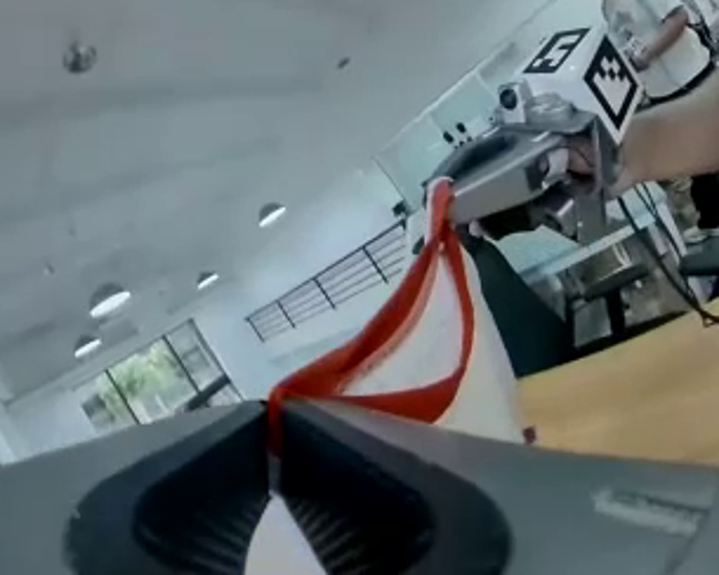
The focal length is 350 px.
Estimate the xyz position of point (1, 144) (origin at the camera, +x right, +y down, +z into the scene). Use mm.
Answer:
(-2881, -1098, 1803)

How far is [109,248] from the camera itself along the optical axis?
170.48 inches

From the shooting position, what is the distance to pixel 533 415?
78.0 cm

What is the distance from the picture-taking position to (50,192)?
2.683m

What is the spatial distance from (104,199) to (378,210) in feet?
14.154

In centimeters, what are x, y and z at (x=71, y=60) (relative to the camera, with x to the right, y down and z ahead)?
(-141.7, -114.7, 118.0)

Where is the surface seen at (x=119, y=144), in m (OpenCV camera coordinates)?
(-2.441, -1.449, 2.905)

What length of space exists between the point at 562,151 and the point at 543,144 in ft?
0.048

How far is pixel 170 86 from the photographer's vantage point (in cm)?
276.2

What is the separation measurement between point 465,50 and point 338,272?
4.086 m

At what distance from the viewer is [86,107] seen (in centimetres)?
221.5

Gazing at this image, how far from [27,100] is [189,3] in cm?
157.6

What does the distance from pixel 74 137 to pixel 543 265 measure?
3.698 m

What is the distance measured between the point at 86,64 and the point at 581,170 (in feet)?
6.999

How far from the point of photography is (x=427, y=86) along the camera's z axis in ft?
15.392

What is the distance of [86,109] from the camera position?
2.236m

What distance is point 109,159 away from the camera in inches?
117.23

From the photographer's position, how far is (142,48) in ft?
7.050
